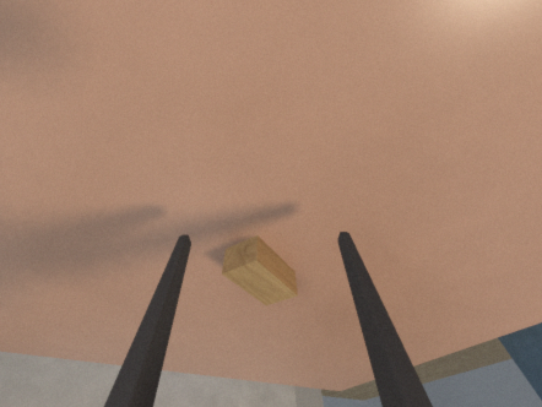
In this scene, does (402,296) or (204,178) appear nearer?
(204,178)

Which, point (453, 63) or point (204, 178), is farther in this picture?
point (204, 178)

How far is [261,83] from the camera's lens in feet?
0.316

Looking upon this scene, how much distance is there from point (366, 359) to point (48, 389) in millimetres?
547

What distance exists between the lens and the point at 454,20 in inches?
3.29

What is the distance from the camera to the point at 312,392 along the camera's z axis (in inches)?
62.45

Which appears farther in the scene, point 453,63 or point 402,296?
point 402,296

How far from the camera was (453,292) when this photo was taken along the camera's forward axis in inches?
8.73

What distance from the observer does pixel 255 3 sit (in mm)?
78

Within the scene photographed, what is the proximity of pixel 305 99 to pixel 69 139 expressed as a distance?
0.116 meters

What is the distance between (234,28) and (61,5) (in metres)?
0.061

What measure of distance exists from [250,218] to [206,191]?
0.110 ft

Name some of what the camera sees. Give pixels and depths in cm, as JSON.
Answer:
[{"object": "block", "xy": [259, 271], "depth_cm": 15.5}]

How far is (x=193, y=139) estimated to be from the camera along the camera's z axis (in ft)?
0.368

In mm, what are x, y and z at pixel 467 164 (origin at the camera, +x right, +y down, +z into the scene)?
(106, -22, 127)

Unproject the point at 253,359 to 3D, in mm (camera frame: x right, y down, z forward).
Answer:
(-27, 220, 341)

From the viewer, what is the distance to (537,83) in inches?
3.93

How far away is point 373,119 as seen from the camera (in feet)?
0.355
